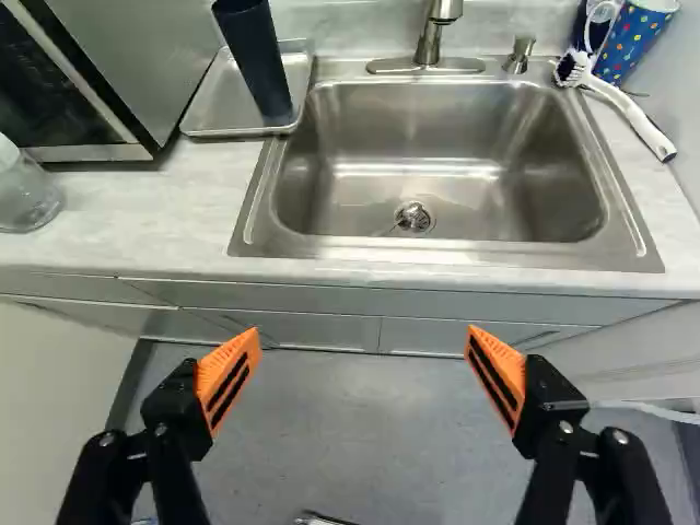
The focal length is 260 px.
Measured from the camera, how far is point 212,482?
96.1 cm

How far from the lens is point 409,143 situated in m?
0.685

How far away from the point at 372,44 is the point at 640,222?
0.650 m

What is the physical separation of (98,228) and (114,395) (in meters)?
0.964

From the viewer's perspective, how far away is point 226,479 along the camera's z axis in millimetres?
964

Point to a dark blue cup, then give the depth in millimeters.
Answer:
[257,60], 440 millimeters

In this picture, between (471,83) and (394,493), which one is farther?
(394,493)

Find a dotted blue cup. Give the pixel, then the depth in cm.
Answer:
[634, 42], 44.3 cm

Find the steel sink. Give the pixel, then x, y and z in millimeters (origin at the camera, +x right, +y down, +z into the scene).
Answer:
(443, 164), at (228, -295, 713)

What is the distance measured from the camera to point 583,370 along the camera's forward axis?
24.09 inches

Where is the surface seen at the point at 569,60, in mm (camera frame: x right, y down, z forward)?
(412, -417, 498)

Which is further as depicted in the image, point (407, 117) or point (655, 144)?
point (407, 117)

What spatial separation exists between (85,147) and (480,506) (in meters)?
1.460

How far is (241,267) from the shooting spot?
0.392 m

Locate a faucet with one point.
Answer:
(432, 31)

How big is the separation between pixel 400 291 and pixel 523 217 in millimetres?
415

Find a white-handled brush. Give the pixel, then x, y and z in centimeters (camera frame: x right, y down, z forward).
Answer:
[623, 104], at (49.8, -31.7, 47.4)

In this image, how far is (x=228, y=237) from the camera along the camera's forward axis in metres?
0.415

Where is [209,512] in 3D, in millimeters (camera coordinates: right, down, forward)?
(-543, 867, 924)

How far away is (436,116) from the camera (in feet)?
2.047

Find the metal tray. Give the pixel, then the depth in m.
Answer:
[209, 113], 0.526 m

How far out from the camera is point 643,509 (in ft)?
0.244
